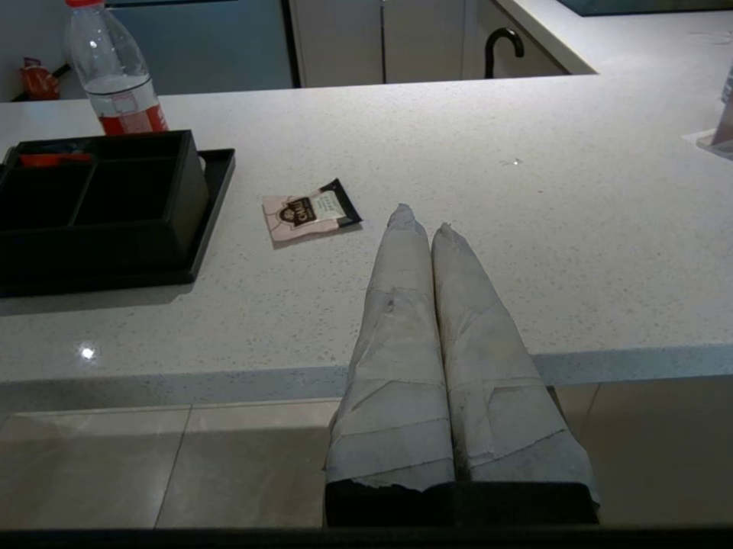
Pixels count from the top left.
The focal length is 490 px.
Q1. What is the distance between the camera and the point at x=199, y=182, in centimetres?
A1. Looks like 49.2 cm.

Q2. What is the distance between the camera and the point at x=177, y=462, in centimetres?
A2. Looks like 132.0 cm.

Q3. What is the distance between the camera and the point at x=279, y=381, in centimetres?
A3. Looks like 36.9 cm.

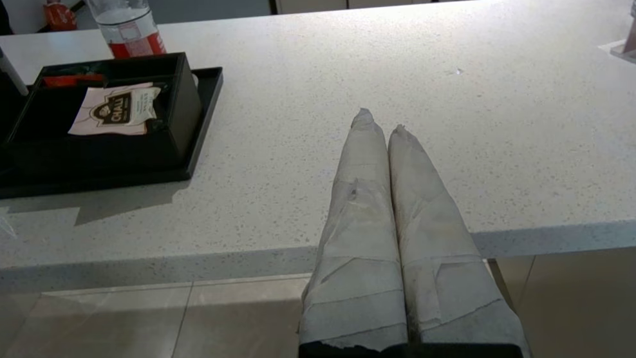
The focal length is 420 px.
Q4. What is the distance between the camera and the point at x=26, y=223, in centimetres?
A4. Looks like 43.4 cm.

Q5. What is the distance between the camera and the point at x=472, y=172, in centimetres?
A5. Looks like 41.8 cm.

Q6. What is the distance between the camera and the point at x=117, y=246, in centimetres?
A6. Looks like 39.5 cm.

